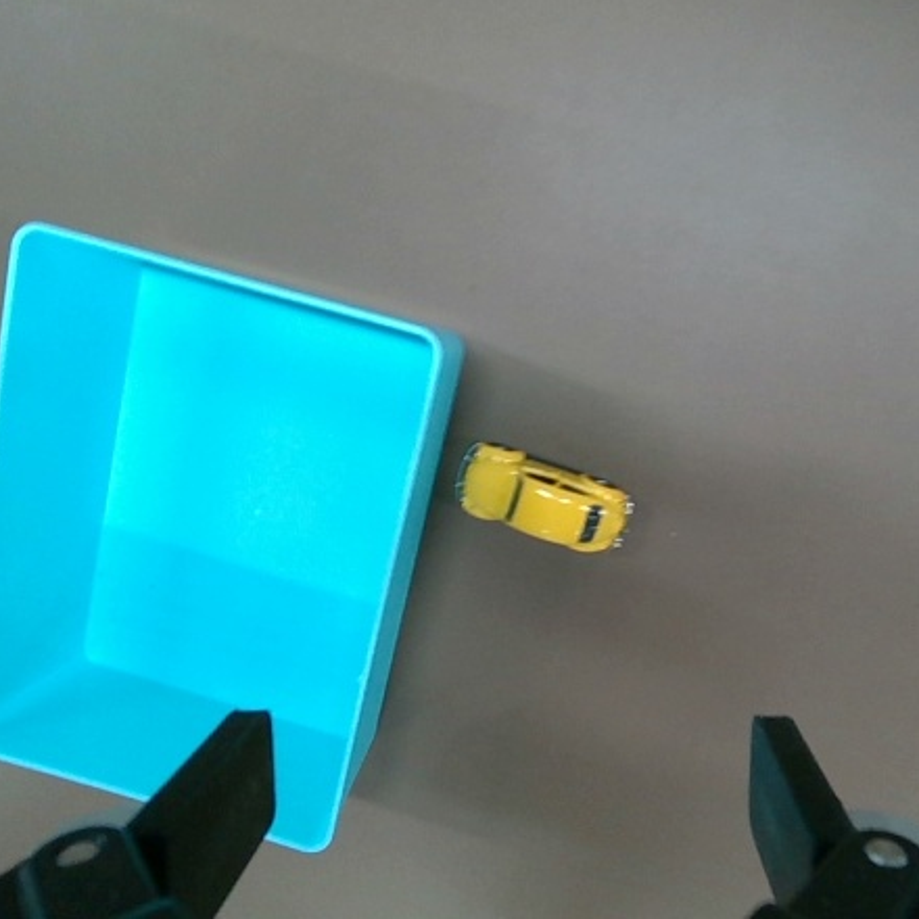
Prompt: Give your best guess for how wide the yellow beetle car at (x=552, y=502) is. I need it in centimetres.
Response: about 4.6 centimetres

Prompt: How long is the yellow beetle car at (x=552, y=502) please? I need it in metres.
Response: about 0.111 metres

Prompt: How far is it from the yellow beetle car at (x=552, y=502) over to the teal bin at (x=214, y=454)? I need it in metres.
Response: about 0.239 metres

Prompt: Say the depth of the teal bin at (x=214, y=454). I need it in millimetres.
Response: about 549 millimetres

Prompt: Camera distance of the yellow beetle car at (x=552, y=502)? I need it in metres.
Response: about 0.493 metres

